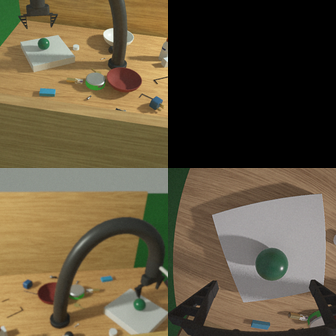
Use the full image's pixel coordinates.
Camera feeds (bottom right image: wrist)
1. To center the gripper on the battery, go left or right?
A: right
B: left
A
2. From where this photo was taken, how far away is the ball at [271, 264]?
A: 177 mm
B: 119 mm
A
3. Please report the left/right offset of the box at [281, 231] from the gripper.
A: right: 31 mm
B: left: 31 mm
A
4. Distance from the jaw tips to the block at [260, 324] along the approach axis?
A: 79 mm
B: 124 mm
B
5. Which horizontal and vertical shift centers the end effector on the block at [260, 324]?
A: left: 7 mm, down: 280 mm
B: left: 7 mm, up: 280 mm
A
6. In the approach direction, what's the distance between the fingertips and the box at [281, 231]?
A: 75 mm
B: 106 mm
B
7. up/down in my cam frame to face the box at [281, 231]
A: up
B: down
A
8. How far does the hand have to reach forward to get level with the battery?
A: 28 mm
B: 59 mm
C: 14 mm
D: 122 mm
D
